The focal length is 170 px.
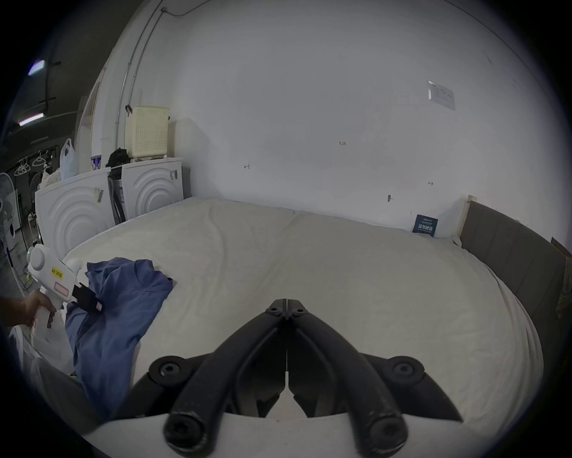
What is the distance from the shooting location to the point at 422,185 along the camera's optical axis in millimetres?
814

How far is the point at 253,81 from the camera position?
90.9 cm

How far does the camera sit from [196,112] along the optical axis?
1.126 metres

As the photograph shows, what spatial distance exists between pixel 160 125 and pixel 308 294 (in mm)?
1716

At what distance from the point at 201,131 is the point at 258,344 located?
1.591 m

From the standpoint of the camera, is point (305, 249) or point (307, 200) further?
point (307, 200)

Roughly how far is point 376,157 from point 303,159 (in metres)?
0.457

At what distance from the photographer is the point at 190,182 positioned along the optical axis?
4.530 feet

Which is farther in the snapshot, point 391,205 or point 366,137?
point 391,205

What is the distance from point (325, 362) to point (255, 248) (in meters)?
0.538

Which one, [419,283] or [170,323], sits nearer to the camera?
[170,323]

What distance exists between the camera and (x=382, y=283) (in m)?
0.437

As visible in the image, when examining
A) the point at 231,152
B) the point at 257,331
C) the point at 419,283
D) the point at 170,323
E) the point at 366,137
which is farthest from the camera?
the point at 231,152

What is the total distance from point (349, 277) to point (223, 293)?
0.349m

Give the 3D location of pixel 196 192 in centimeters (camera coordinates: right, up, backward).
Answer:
(-81.9, 34.0, -138.9)

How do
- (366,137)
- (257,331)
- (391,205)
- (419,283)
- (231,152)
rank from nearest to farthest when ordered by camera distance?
1. (257,331)
2. (419,283)
3. (366,137)
4. (391,205)
5. (231,152)

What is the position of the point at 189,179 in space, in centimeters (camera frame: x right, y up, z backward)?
(-90.0, 46.1, -137.6)

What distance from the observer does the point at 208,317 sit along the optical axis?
0.301 meters

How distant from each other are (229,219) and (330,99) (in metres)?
0.940

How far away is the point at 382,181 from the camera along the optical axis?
0.904m

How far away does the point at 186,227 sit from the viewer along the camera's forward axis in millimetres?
689

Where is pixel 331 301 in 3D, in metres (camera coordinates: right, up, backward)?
(0.111, -0.174, -0.379)

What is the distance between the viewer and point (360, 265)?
52.6cm
